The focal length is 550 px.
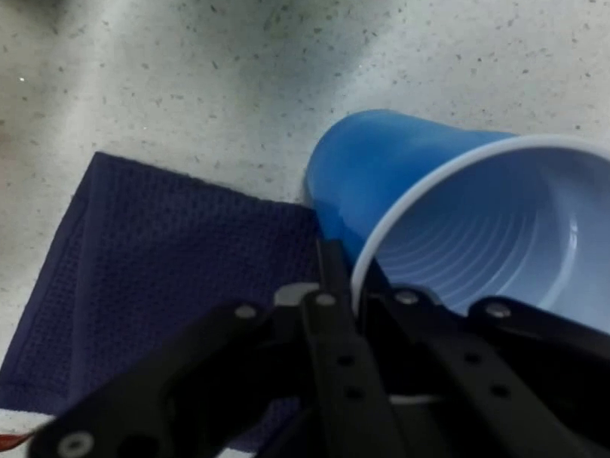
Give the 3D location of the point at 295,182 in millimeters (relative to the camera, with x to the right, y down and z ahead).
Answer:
(-5, -22, 258)

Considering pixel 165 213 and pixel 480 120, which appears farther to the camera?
pixel 480 120

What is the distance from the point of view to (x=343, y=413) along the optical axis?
86 millimetres

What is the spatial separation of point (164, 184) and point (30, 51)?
77mm

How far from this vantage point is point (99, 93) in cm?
22.6

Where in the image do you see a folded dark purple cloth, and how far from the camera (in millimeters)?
(182, 268), 251 millimeters

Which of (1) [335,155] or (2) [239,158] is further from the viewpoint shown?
(2) [239,158]

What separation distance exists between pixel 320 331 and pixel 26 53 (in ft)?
0.590

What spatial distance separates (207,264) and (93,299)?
0.184 feet

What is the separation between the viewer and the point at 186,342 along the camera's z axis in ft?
0.360

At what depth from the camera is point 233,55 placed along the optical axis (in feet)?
0.754

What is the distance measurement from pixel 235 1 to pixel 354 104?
67mm

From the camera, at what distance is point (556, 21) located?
0.815ft

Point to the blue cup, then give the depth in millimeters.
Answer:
[491, 229], 213 millimeters

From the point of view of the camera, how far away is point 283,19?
22.8cm

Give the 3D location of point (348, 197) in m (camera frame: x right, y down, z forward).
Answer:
(0.013, -0.010, 0.178)

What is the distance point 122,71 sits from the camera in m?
0.224

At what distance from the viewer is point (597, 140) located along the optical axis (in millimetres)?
276
